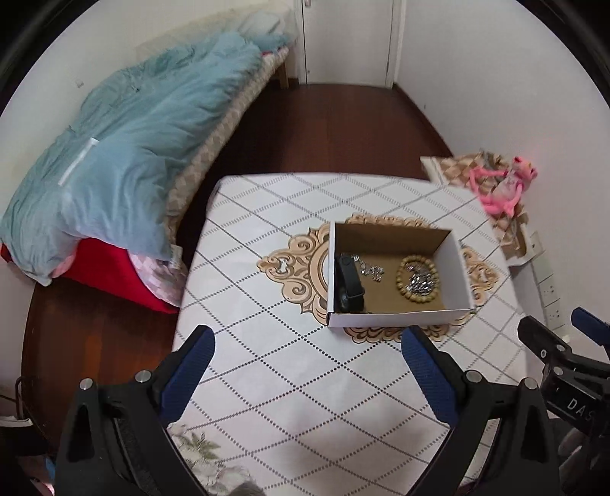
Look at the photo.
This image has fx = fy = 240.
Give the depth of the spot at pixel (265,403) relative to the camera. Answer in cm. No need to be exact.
25 centimeters

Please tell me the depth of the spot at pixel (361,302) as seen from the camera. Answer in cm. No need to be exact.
28 centimeters

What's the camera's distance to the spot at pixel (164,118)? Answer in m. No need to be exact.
0.39 meters

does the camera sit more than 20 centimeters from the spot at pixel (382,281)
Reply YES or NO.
YES

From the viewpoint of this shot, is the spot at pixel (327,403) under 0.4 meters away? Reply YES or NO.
YES

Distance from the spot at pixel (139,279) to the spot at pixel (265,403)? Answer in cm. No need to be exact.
39 centimeters

